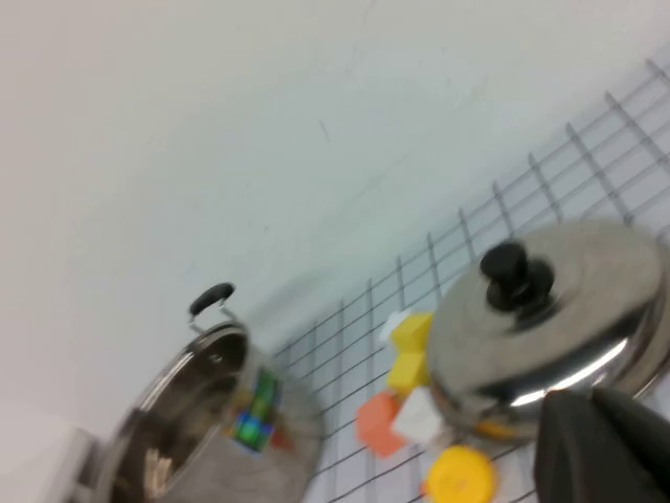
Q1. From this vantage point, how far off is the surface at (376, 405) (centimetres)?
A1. That's 58.8cm.

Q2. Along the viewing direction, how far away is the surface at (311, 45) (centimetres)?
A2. Its depth is about 67.4cm.

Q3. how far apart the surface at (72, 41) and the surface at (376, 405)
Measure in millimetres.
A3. Roughly 488mm in a straight line.

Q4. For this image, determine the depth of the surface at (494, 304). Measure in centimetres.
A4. Roughly 50.4cm from the viewpoint.

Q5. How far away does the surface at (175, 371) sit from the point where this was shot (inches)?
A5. Its depth is about 29.9in.

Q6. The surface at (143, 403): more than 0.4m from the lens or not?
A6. yep

